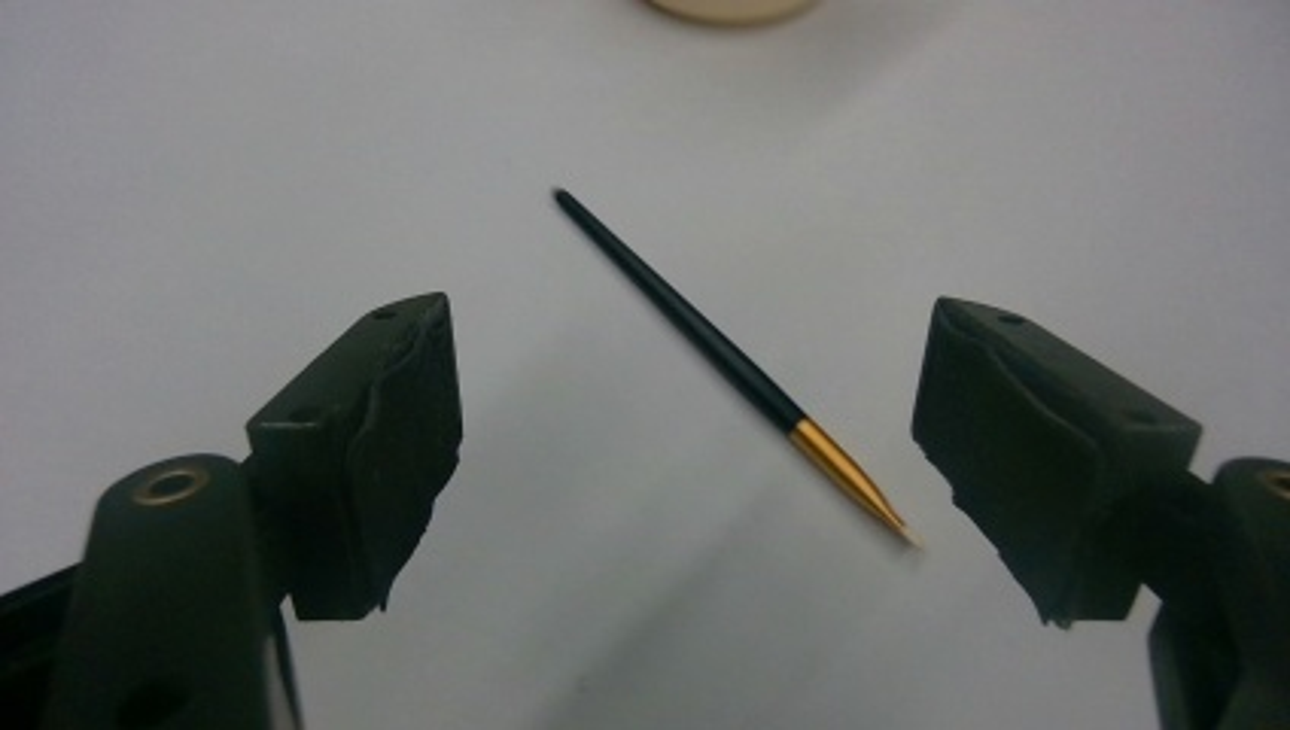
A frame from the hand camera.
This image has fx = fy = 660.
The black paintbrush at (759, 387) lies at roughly 18.2cm from the camera.
